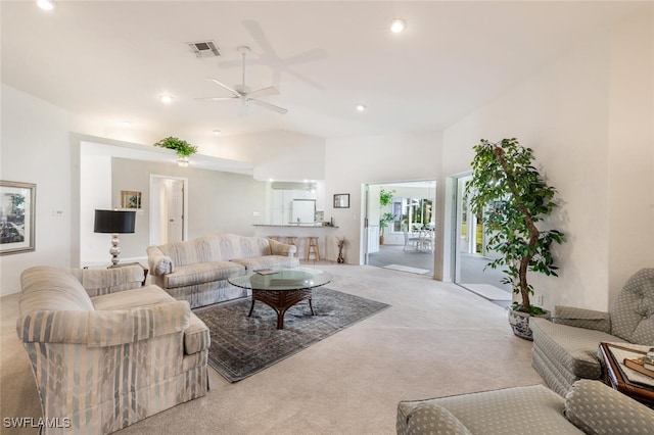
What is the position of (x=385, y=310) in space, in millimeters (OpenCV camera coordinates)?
(792, 1261, 3754)

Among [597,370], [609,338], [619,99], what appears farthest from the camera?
[619,99]

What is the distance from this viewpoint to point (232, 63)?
11.7ft

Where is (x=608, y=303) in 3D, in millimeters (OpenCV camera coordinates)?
(2463, 755, 2436)

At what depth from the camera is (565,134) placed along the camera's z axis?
9.42ft

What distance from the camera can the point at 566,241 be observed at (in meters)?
2.87

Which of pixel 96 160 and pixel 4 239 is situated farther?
pixel 96 160

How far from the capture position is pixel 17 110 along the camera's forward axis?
4.17m

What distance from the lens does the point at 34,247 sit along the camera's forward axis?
14.4ft

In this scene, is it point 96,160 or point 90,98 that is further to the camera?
point 96,160

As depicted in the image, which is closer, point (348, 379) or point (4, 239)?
point (348, 379)

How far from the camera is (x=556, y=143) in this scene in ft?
9.77

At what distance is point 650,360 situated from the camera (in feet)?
4.68

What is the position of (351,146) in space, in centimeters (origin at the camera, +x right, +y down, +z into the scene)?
(60, -176, 690)

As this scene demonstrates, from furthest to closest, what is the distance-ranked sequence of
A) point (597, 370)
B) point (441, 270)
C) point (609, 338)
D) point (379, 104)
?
point (441, 270)
point (379, 104)
point (609, 338)
point (597, 370)

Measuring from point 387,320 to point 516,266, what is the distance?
5.61 ft

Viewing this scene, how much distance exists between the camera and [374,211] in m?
9.61

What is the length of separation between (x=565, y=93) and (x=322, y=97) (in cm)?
309

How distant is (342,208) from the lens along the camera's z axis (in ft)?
23.3

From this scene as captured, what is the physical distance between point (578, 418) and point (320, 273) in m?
3.01

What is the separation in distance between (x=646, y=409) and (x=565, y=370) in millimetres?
912

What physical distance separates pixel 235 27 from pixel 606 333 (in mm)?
4185

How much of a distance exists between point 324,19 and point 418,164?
3884 mm
